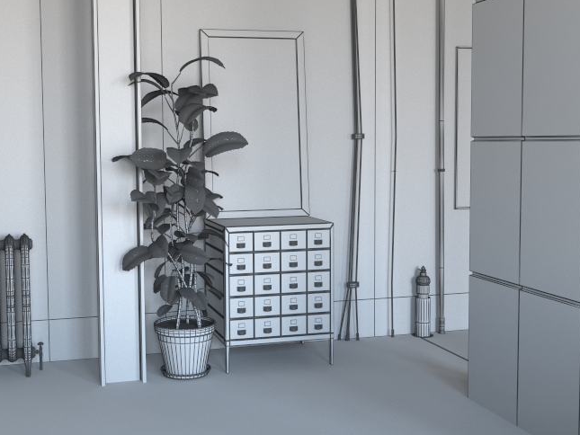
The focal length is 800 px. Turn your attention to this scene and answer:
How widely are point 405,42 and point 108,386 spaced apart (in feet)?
11.6

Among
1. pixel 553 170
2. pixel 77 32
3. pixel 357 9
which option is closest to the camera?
pixel 553 170

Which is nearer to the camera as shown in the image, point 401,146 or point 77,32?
point 77,32

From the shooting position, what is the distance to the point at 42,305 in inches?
225

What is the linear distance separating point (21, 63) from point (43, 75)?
177mm

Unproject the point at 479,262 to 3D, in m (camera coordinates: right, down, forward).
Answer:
(1.13, 0.27, 4.89)

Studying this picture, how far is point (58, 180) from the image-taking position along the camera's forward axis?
224 inches

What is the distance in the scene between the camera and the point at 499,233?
4.69 meters

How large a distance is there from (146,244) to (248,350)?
44.7 inches

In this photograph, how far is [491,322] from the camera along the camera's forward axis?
4.80m

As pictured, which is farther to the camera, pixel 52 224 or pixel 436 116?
pixel 436 116

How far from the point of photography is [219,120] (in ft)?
19.5

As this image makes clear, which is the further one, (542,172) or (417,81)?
(417,81)

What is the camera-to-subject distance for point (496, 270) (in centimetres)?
473

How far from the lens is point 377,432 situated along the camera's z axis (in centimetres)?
447

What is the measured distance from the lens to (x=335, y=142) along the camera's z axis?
6.35 m

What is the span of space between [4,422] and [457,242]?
3.91 m

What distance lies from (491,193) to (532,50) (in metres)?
0.86

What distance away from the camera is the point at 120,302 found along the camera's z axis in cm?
526

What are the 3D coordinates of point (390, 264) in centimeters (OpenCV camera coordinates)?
(82, 38, 660)

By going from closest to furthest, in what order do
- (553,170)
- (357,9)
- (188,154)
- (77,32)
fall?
(553,170) < (188,154) < (77,32) < (357,9)

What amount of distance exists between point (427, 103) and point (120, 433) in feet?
12.1

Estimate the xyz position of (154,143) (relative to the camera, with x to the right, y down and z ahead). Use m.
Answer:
(-1.01, -0.55, 5.88)
